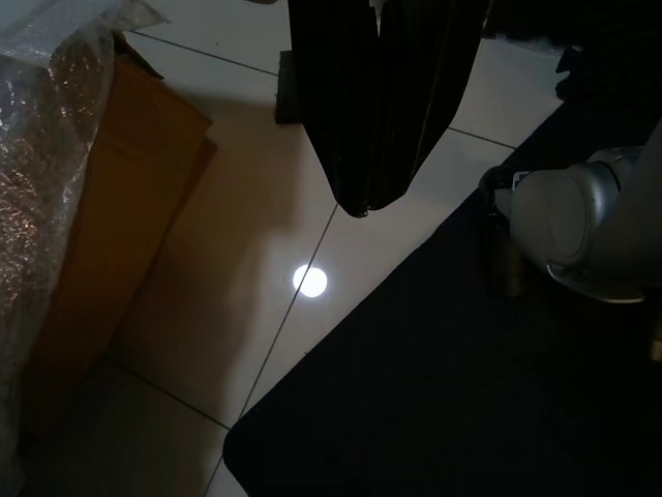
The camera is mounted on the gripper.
Quick one: depth of the spot at pixel (446, 31)?
(1) 1.8 cm (2) 3.5 cm (3) 6.6 cm
(3) 6.6 cm
What's the depth to the spot at pixel (471, 226)?
(1) 34.7 cm (2) 63.3 cm
(2) 63.3 cm
Please compare the spot at pixel (280, 80) and the spot at pixel (481, 210) and say which is nearer to the camera.
(1) the spot at pixel (481, 210) (2) the spot at pixel (280, 80)
(1) the spot at pixel (481, 210)
